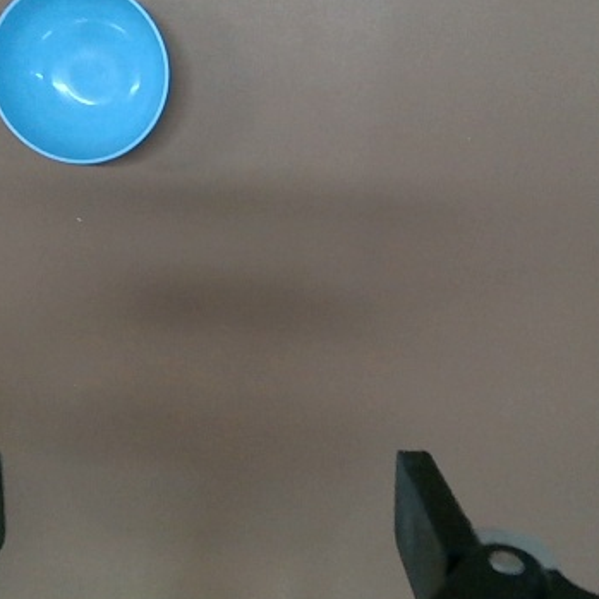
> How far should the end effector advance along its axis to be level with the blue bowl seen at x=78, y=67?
The blue bowl seen at x=78, y=67 is 37.9 cm ahead.
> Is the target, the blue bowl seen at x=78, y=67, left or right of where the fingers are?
That's left.
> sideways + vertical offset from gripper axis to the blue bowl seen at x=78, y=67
It's 12.3 cm left and 14.5 cm up.
